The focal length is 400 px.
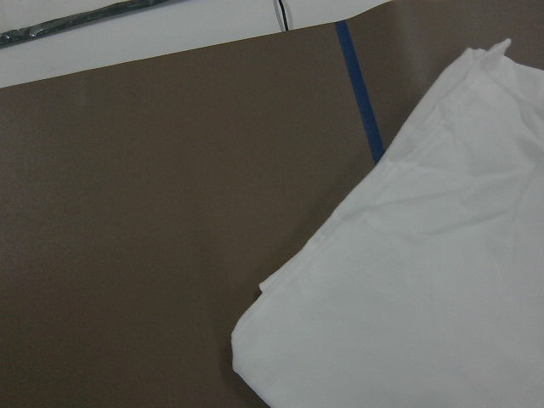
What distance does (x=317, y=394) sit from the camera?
264 mm

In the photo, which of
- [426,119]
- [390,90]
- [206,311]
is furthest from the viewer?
[390,90]

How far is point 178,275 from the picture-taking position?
301 millimetres

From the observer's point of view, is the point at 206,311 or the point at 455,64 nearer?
the point at 206,311

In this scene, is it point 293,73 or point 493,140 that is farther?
point 293,73

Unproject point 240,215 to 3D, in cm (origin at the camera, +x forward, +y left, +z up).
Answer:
(31.1, 2.5, -0.7)

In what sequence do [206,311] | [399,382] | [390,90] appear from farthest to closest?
[390,90] → [206,311] → [399,382]

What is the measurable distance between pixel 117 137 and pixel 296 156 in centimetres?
15.5

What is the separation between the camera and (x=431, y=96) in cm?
31.9

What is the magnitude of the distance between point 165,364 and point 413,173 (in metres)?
0.230

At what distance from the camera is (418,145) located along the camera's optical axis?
305 millimetres

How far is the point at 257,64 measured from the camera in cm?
35.1

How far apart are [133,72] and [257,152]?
0.142 meters

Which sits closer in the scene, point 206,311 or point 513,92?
point 206,311

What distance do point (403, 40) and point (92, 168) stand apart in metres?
0.291

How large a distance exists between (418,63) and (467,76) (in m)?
0.041

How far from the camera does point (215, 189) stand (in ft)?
1.047

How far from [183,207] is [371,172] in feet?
0.496

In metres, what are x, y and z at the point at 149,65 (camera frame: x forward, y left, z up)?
(0.361, 0.113, 0.129)

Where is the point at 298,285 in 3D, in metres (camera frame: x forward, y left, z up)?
(0.285, -0.019, -0.057)

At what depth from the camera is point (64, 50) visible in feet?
1.647

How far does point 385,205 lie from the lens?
0.965ft

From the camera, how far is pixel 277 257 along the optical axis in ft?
0.981
